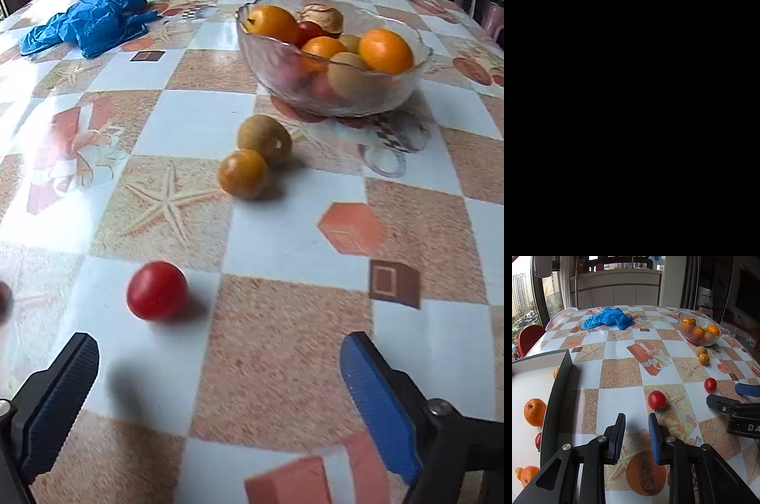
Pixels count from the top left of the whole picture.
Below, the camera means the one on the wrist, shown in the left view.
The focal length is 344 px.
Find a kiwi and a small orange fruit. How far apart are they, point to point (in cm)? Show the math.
Kiwi: pixel (264, 139), depth ~ 15.4 cm
Small orange fruit: pixel (242, 172), depth ~ 14.8 cm
Difference in the image plane ~ 2.0 cm
Depth difference = 15.4 - 14.8 = 0.6 cm
Distance = sqrt(difference in the image plane**2 + depth difference**2) = sqrt(2.0**2 + 0.6**2) = 2.1 cm
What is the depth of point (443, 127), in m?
0.188
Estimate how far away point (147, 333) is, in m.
0.129
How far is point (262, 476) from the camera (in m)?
0.098
